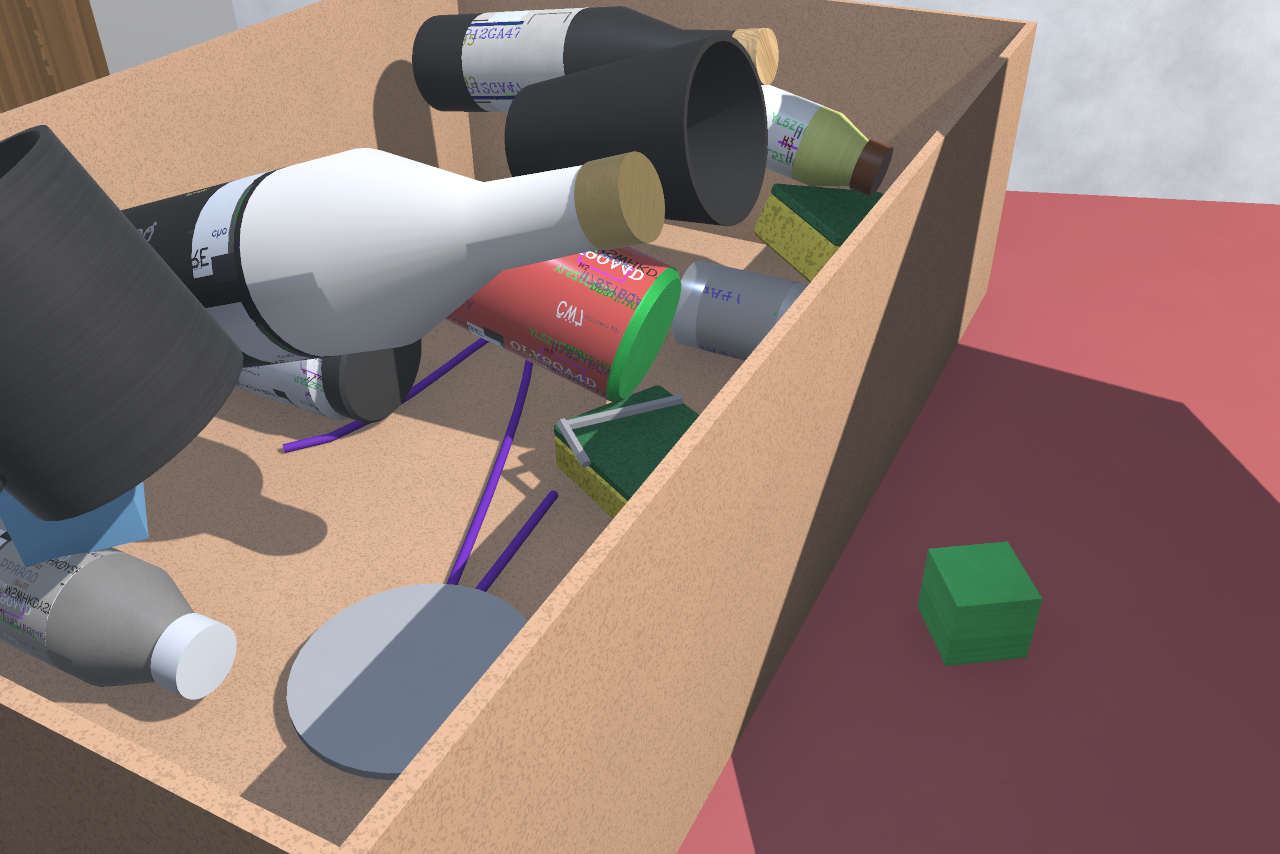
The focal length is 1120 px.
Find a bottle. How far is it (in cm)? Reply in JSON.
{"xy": [111, 621], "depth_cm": 42.3}
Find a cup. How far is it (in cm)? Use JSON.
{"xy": [656, 125], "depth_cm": 49.7}
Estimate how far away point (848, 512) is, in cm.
50.8
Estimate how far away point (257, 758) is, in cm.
42.2
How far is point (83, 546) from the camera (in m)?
0.44
